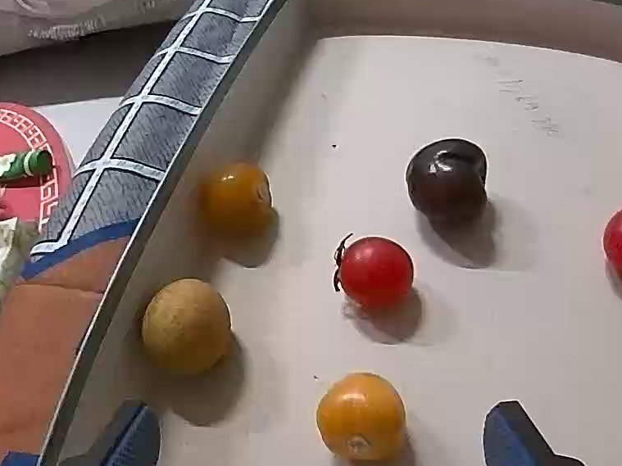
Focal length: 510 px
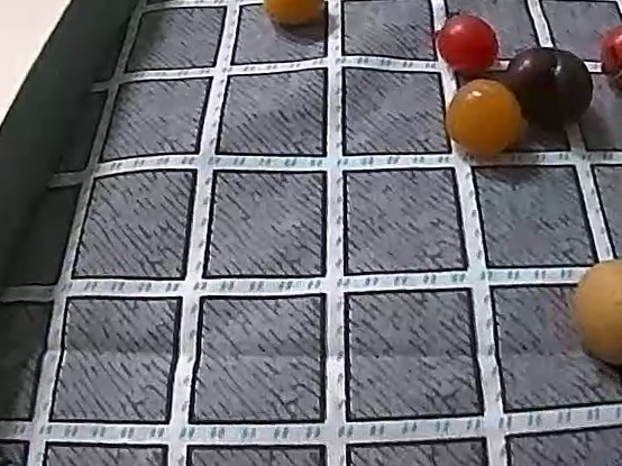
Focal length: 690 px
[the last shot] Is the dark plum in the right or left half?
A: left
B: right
B
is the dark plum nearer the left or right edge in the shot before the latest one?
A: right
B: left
A
